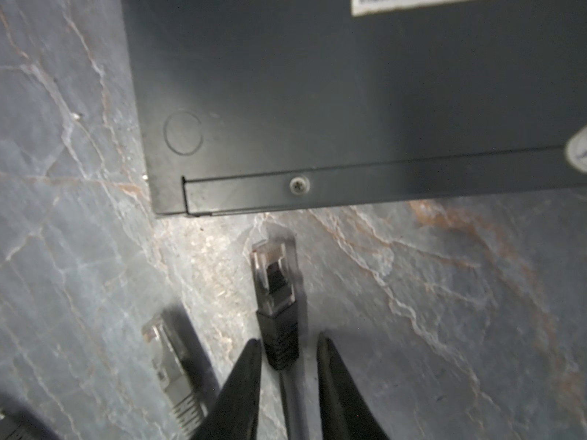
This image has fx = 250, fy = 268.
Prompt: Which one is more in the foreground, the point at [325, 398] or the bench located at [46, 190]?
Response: The point at [325, 398].

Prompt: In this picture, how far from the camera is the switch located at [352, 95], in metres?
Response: About 0.061m.

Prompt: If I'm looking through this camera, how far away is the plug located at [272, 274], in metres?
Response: About 0.086m.

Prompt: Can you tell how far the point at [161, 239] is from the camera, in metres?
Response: About 0.097m.

